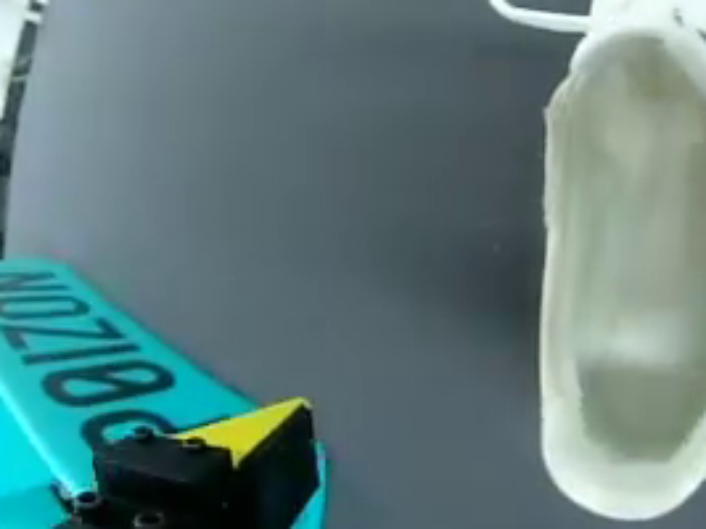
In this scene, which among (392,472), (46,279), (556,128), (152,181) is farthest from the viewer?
(46,279)

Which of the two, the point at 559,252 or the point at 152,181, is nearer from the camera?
the point at 559,252

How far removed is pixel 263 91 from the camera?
0.359 m

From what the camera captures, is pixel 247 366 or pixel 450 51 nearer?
pixel 450 51

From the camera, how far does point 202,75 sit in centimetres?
40.0

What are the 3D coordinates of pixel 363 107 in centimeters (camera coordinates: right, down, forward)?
(0.4, -8.8, 31.0)

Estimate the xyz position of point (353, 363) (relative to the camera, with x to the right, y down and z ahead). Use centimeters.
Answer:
(-0.1, 5.7, 32.2)

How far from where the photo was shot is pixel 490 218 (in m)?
0.267

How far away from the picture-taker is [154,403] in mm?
341

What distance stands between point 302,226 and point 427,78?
0.116m

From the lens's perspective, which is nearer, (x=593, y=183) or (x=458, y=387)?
(x=593, y=183)

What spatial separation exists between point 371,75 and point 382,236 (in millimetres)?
92

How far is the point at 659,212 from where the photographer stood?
0.478 feet

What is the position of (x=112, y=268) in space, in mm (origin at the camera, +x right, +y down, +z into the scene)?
(-225, 9, 484)

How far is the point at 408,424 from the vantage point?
11.91 inches

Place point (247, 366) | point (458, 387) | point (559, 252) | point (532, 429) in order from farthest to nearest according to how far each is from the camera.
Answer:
point (247, 366)
point (458, 387)
point (532, 429)
point (559, 252)

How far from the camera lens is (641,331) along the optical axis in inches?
6.33

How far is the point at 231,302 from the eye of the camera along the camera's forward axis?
15.04 inches

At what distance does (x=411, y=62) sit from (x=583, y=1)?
0.099 m

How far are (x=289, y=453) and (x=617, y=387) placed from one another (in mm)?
110

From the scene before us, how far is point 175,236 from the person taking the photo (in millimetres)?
419

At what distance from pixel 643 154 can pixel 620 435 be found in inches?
3.28

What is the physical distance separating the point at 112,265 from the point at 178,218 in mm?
118
